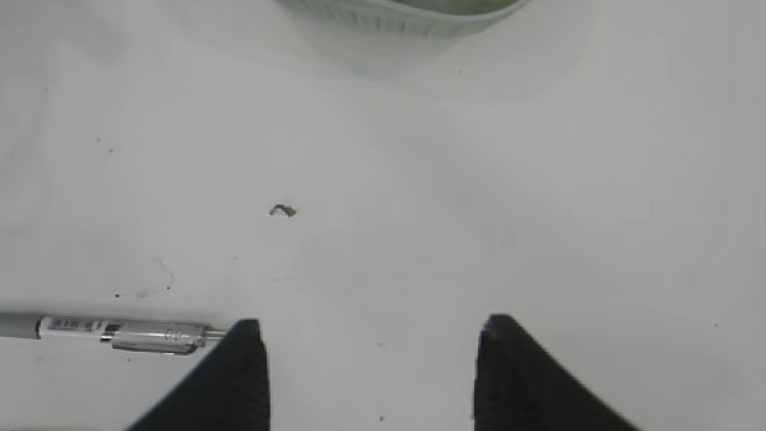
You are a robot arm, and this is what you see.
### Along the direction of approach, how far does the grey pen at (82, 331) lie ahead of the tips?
approximately 0.18 meters

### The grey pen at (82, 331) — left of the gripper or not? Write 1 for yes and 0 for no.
1

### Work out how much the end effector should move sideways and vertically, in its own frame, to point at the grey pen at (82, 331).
0.14 meters left / 0.12 meters down

